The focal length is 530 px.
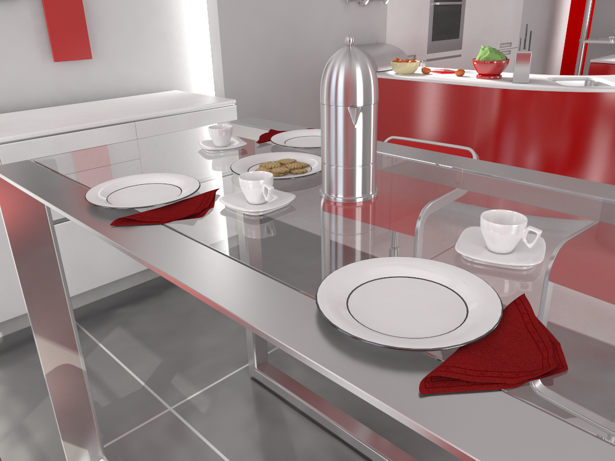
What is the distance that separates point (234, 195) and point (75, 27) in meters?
2.34

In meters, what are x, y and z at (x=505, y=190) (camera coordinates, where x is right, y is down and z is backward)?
(0.38, -0.08, -1.02)

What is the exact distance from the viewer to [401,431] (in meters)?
1.80

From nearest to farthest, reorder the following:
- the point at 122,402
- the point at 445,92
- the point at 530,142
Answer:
the point at 122,402 → the point at 530,142 → the point at 445,92

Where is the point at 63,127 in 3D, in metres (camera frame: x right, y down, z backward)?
(-1.05, -0.44, -2.30)

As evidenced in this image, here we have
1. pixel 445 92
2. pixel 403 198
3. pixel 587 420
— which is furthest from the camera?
pixel 445 92

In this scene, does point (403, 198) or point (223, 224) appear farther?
point (403, 198)

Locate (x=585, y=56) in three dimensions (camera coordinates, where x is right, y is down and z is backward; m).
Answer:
(3.49, -2.18, -6.69)

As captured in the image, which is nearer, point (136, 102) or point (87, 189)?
point (87, 189)

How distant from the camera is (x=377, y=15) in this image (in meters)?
4.20

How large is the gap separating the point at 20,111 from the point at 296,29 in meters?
1.86

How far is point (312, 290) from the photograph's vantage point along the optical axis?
68 centimetres

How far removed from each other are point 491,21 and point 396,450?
495 cm

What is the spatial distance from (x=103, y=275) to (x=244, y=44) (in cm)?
172

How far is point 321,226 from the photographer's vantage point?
0.87 meters

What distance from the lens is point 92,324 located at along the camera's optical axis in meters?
2.47

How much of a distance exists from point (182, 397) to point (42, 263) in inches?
33.1

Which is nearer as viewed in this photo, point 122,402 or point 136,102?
point 122,402

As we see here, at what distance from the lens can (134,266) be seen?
272 cm

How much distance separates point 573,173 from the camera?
10.3ft

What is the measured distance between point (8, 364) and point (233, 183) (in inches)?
66.2

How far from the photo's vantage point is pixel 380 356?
55 centimetres

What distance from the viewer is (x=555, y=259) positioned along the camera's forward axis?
0.74 meters
